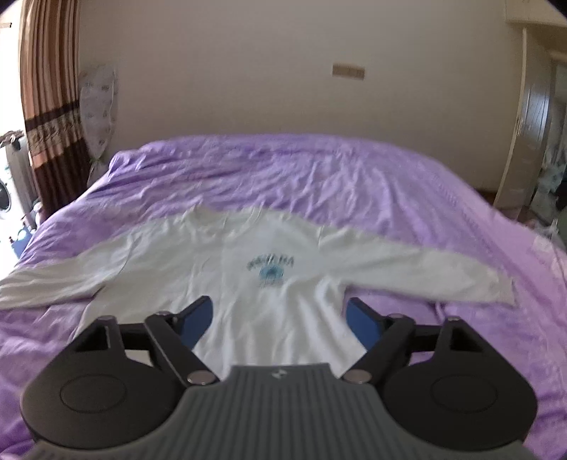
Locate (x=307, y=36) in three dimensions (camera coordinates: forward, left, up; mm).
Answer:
(1541, -208, 1476)

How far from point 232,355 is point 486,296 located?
52.7 centimetres

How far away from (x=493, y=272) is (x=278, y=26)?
1.981 meters

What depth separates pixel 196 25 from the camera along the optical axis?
1428mm

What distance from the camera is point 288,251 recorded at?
0.594 meters

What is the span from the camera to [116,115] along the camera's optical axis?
173.1 centimetres

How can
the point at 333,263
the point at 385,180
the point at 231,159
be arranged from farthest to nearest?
the point at 231,159 > the point at 385,180 > the point at 333,263

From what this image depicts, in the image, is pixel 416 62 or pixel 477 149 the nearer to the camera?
pixel 416 62

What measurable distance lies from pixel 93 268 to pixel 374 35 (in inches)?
87.66

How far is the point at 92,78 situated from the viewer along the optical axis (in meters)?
1.389

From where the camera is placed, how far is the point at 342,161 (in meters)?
1.041

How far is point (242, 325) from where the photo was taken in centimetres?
42.1

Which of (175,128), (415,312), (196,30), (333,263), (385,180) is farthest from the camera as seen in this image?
(175,128)

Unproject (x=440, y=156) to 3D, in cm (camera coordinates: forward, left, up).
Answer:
(201.6, -145.8, 73.3)

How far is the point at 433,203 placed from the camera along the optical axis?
2.473ft

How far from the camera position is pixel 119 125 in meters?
1.786

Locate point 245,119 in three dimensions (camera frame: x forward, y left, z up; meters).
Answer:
(1.877, 0.255, 0.897)

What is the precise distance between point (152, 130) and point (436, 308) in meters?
2.179

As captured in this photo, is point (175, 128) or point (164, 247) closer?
point (164, 247)

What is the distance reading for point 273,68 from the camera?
167.6cm

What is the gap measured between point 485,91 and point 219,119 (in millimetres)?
2414

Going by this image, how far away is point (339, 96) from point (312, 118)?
0.283 m
